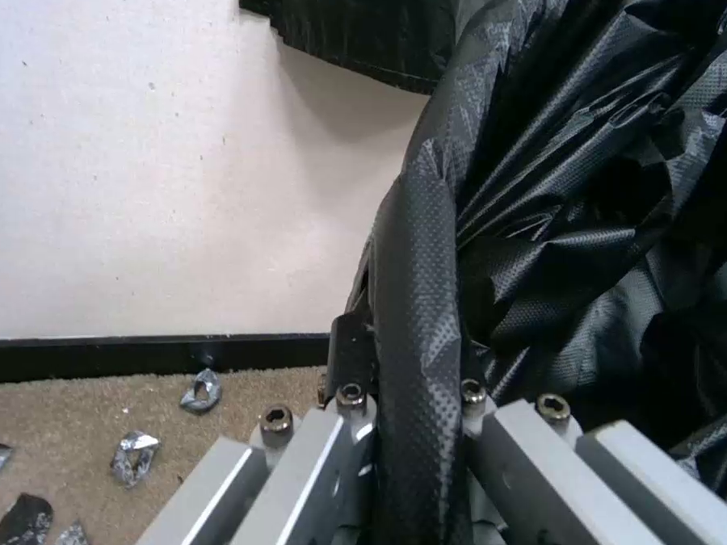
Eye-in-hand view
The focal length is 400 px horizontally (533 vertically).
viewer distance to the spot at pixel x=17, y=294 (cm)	47.3
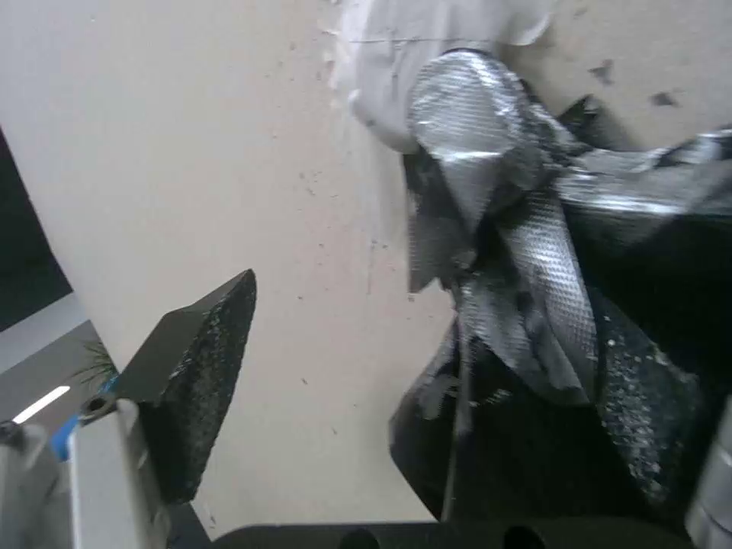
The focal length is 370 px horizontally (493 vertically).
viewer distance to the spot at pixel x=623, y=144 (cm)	10.9
